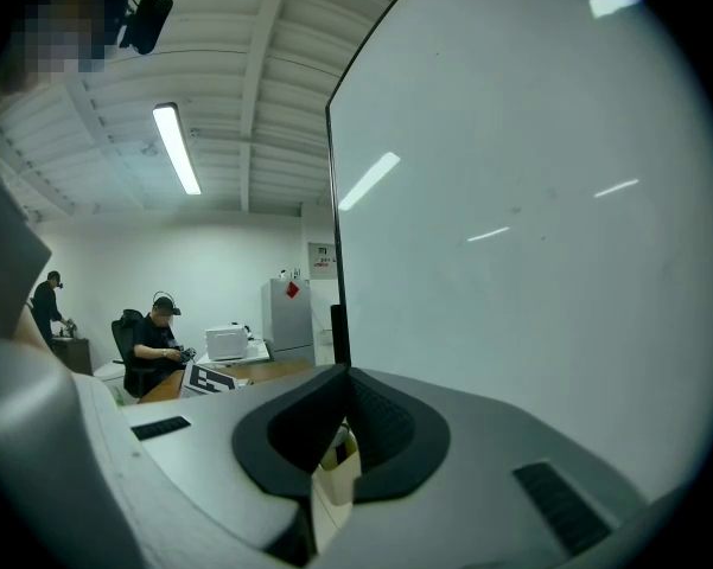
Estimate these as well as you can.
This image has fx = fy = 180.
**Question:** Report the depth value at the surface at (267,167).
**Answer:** 1.763 m.

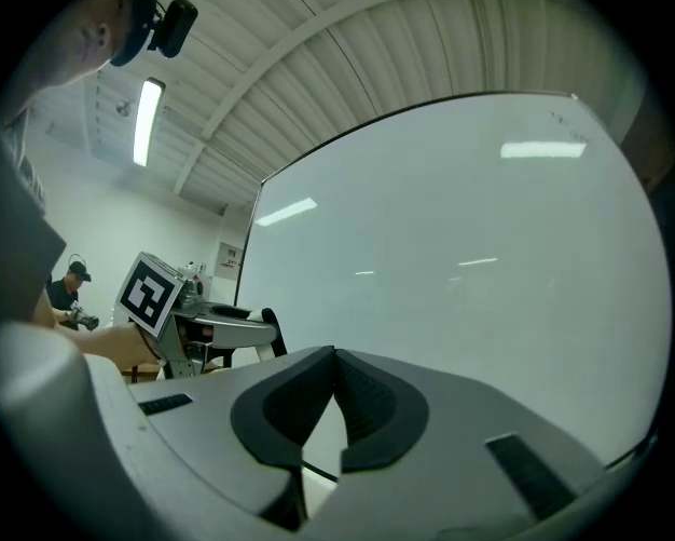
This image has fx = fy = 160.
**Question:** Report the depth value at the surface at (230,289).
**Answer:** 2.340 m.

